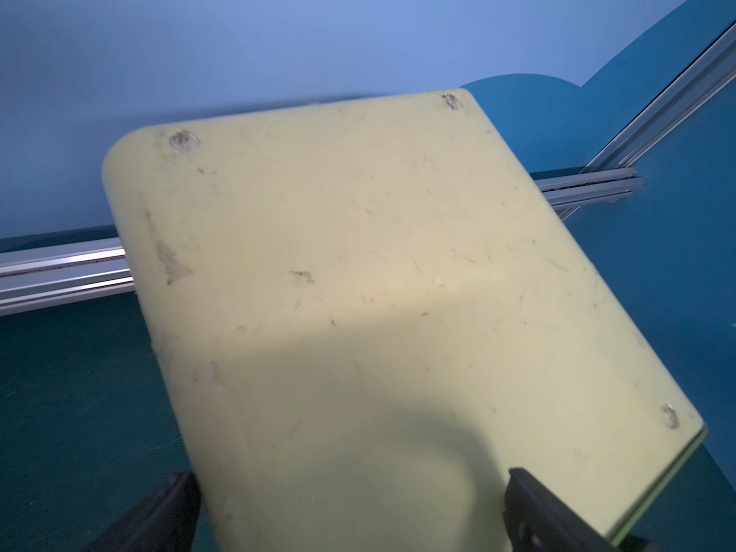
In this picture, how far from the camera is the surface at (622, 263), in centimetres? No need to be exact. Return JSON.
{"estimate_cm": 54}
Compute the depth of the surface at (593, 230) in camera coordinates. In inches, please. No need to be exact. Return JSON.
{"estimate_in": 22}
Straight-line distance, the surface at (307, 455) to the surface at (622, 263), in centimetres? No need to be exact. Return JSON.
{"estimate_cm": 64}
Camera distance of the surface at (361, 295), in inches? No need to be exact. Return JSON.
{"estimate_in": 4}
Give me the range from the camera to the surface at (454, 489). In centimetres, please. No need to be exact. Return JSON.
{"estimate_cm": 9}
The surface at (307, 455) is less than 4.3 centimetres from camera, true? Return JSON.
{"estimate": false}
